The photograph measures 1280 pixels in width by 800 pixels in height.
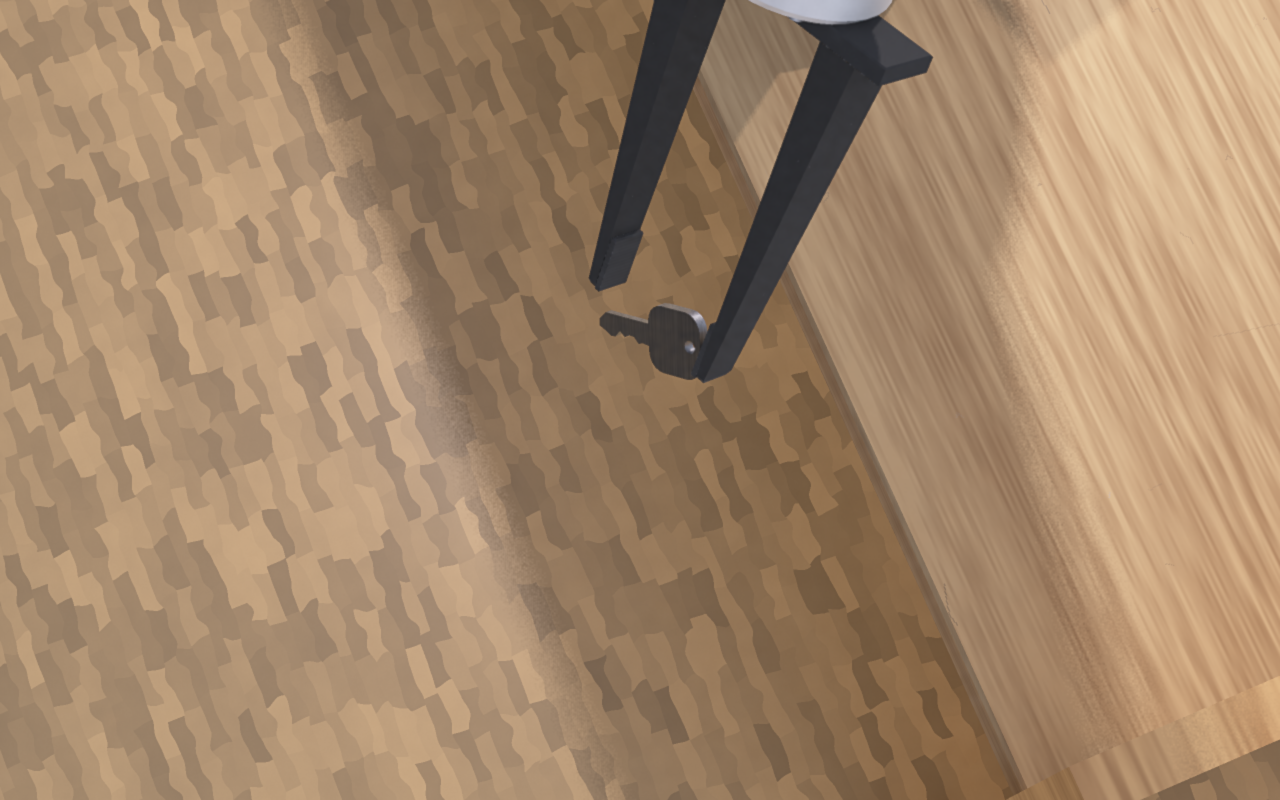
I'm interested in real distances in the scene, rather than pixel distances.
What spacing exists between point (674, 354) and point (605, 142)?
3.608ft

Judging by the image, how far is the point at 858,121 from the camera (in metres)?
0.654

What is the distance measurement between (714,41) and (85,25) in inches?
35.21

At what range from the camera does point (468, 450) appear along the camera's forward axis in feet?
5.731

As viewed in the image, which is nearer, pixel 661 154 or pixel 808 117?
pixel 808 117

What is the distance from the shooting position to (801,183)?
657mm

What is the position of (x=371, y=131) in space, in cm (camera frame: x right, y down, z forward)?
(-20.4, -20.4, 180.6)

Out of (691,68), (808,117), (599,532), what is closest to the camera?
(808,117)

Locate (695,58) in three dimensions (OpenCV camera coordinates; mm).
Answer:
(16, -99, 688)

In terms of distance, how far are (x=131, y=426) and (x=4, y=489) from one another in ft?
0.335

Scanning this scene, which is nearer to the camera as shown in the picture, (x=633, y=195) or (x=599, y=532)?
(x=633, y=195)

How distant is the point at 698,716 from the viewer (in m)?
1.699

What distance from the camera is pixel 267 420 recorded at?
1.753m

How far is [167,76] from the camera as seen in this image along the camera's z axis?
1.818 metres

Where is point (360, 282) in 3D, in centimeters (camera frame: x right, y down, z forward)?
(-20.9, -8.8, 177.8)

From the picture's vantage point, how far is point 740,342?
0.705m

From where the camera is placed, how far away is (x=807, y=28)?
636 mm

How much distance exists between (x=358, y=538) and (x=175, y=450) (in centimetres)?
15.1

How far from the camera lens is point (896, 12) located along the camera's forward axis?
1.074m

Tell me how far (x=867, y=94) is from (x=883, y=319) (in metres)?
0.400

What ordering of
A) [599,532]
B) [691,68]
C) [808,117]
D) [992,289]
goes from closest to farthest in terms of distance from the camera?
[808,117]
[691,68]
[992,289]
[599,532]

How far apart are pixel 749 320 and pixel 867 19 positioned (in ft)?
0.337
